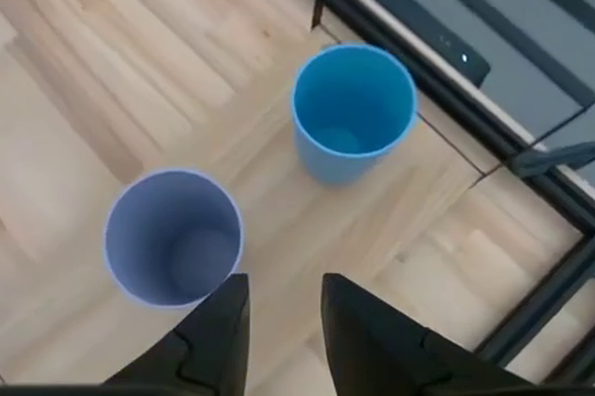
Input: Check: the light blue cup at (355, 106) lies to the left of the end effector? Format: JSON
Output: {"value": false}
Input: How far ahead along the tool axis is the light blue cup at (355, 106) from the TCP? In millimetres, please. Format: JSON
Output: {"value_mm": 258}
